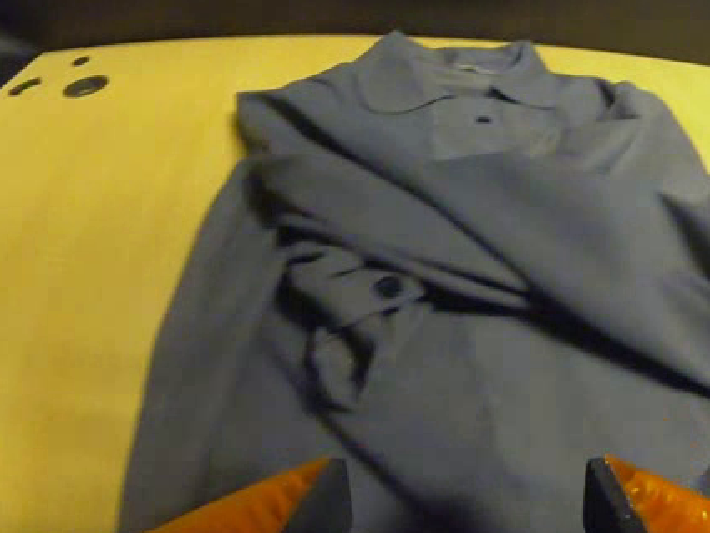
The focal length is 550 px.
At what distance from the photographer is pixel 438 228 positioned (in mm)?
285

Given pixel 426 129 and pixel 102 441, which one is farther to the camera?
pixel 426 129

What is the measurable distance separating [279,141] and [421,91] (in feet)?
0.620

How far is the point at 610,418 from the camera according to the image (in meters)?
0.228

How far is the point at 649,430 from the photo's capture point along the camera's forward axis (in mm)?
222

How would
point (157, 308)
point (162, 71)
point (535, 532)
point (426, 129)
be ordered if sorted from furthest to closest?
point (162, 71) > point (426, 129) > point (157, 308) > point (535, 532)

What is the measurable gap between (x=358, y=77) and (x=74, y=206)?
30.9cm

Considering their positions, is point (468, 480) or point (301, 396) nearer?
point (468, 480)

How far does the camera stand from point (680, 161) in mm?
359

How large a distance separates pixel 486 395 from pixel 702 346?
13.2cm

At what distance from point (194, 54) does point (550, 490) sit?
613mm

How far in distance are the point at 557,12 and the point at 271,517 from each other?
67.3 cm

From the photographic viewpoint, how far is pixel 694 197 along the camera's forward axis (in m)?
0.335

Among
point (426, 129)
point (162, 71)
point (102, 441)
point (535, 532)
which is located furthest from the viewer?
point (162, 71)

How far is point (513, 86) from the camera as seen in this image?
1.680 ft

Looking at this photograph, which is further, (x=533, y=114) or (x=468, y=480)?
(x=533, y=114)

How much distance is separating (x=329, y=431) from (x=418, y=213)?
139 mm

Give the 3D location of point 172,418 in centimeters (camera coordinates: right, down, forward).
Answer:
(-9.0, 8.2, 23.8)

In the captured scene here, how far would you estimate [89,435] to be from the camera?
23.5 cm

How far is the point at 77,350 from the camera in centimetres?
27.3

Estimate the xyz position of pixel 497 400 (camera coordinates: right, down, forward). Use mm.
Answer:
(65, 74, 242)

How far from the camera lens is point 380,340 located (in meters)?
0.256

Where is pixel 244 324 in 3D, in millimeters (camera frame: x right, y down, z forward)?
(-58, 35, 275)
